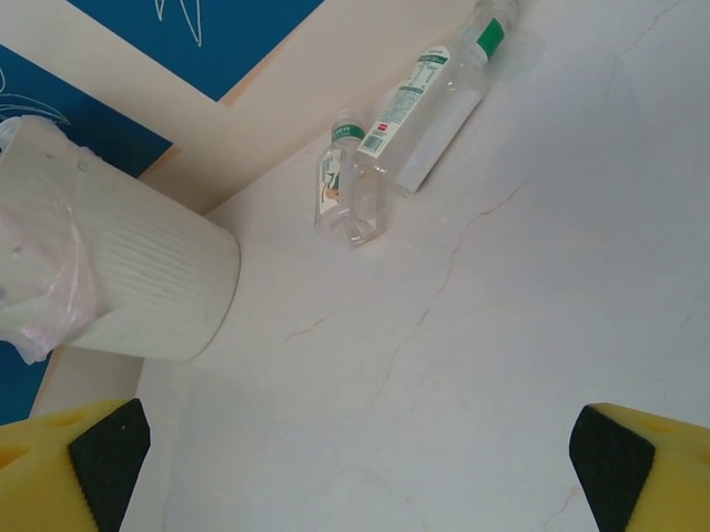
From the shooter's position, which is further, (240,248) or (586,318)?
(240,248)

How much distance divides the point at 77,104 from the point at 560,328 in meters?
0.666

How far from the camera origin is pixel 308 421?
42.2cm

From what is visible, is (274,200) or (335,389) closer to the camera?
(335,389)

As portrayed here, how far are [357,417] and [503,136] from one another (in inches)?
10.96

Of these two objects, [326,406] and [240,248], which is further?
[240,248]

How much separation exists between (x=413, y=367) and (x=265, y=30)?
15.69 inches

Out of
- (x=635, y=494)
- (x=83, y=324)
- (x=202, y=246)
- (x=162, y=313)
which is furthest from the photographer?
(x=202, y=246)

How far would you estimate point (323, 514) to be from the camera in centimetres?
36.9

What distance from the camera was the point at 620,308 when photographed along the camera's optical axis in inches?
10.58

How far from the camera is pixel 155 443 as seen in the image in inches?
24.46

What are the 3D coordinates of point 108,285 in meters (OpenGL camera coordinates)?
(-0.270, -0.021, -0.477)

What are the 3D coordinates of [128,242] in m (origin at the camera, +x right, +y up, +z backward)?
(-0.256, 0.027, -0.494)

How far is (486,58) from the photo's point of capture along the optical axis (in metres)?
0.403

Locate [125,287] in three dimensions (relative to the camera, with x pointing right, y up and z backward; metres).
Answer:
(-0.260, -0.025, -0.496)

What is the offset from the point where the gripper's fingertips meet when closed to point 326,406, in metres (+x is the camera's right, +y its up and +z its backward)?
(-0.026, -0.099, -0.319)

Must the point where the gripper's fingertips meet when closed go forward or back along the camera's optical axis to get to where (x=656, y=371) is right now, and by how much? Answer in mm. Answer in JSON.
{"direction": "forward", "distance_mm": 150}

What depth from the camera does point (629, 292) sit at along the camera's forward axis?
10.58 inches

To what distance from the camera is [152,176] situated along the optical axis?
0.738 m

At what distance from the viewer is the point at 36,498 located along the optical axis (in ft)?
0.212

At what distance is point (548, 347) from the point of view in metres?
0.291

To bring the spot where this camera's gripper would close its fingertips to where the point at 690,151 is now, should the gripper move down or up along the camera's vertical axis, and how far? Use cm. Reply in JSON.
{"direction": "up", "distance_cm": 10.6}

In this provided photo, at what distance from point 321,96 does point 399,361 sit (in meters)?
0.368

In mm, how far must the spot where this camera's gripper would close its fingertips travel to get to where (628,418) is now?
52

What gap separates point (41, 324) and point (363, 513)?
361 mm

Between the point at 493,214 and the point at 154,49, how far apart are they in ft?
1.446

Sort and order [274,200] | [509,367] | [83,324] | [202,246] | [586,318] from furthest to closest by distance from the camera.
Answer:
[274,200] > [202,246] > [83,324] > [509,367] > [586,318]
